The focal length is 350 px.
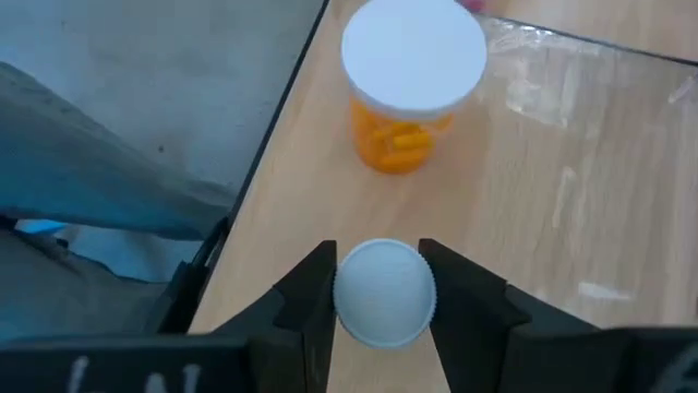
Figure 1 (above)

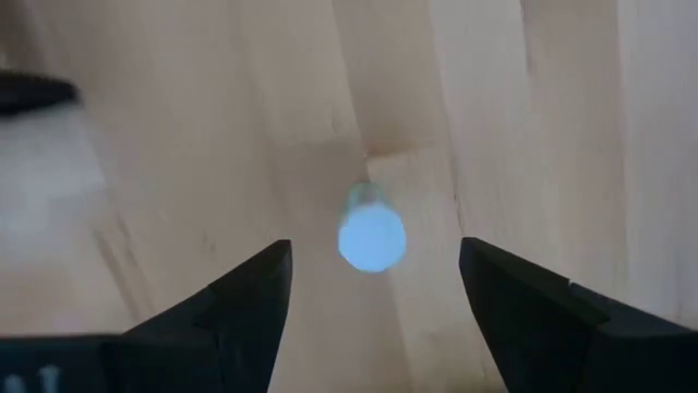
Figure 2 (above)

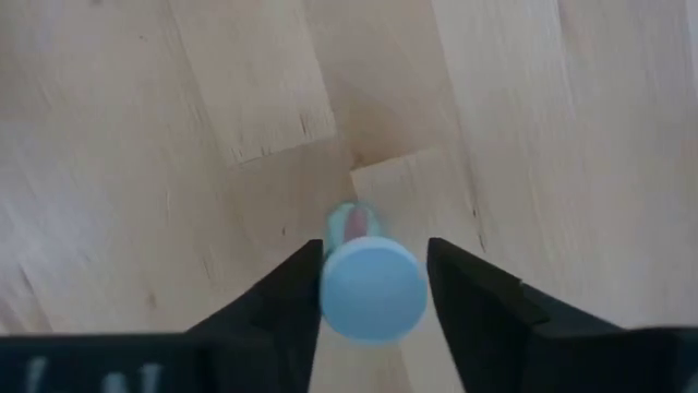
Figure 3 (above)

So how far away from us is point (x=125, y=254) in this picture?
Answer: 6 inches.
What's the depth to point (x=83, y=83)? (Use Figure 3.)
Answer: Roughly 5 inches from the viewpoint.
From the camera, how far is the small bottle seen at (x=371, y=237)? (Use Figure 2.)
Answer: About 5 inches from the camera.
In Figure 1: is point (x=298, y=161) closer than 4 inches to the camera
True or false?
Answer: False.
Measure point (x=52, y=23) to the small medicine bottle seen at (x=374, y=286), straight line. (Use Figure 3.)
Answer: They're about 6 inches apart.
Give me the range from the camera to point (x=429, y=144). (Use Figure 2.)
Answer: Its depth is about 7 inches.
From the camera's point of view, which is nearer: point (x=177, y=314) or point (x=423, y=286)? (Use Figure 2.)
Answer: It's point (x=177, y=314).
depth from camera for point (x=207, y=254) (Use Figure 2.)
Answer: The camera is 8 inches from point (x=207, y=254).
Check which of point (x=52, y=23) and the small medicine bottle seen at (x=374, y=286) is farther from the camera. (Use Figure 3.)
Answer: That's point (x=52, y=23).
